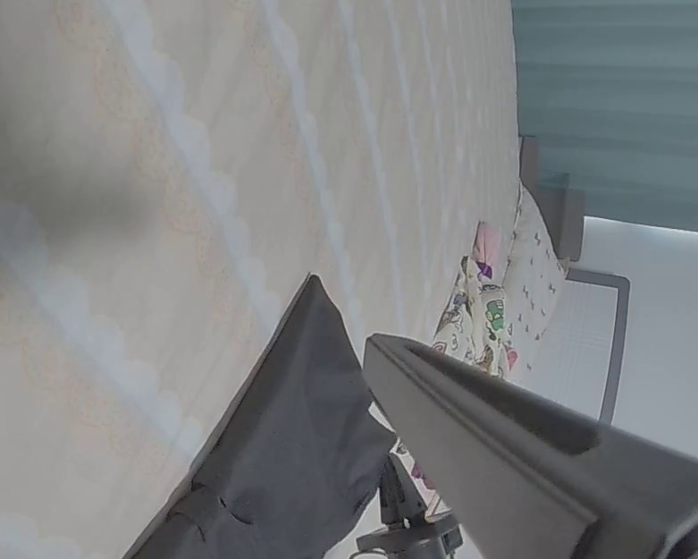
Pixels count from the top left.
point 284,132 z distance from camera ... 22.5 cm.
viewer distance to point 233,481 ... 23.9 cm.
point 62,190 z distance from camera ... 12.0 cm.
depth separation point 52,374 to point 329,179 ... 14.4 cm.
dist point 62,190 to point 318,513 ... 33.2 cm.
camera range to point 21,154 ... 10.3 cm.
